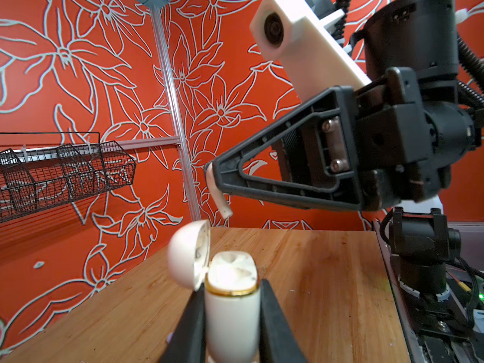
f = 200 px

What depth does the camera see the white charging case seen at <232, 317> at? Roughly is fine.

3 inches

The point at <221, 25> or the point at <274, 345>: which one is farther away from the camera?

The point at <221, 25>

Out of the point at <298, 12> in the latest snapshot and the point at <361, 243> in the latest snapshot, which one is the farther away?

The point at <361, 243> in the latest snapshot

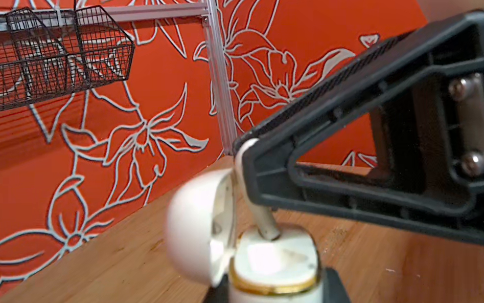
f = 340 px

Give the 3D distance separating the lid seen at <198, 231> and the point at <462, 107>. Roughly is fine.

3 inches

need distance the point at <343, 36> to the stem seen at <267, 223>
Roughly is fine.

29 inches

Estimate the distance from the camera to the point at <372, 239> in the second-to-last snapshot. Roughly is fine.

24 inches

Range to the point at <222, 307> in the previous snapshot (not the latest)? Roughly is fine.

3 inches

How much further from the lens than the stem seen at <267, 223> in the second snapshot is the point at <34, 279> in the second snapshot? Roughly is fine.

21 inches

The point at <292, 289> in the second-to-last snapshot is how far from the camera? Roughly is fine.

18 inches

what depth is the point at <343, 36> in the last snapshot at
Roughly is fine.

29 inches

